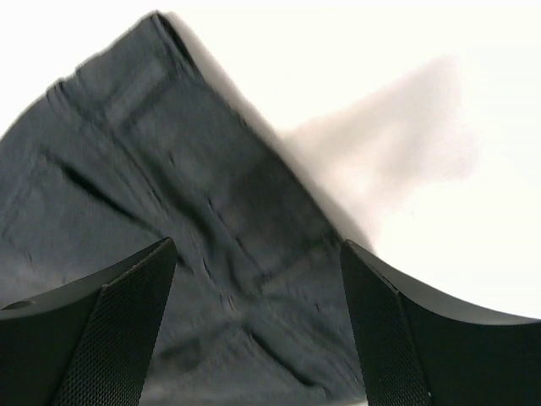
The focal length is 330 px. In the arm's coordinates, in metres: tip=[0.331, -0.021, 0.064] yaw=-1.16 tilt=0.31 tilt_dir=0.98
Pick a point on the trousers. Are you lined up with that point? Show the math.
Trousers: at (130, 156)
Spot straight below the gripper: (273, 192)
Offset right in the picture ≈ -0.084 m
Offset up in the picture ≈ 0.013 m
Picture right, in the arm's axes = (cos(yaw), sin(yaw)) = (cos(-1.16), sin(-1.16)) = (0.399, -0.917)
Picture up, in the arm's axes = (-sin(yaw), cos(yaw)) = (0.917, 0.399)
Move = offset right * picture right + offset up * picture up = -0.084 * (0.399, -0.917) + 0.013 * (0.917, 0.399) = (-0.022, 0.082) m
Goal = tip + move = (0.331, -0.021) + (-0.022, 0.082) = (0.309, 0.061) m
Distance to move = sqrt((-0.022)^2 + 0.082^2) = 0.085 m
Lined up (within 0.02 m)? 0.085 >= 0.02, so no
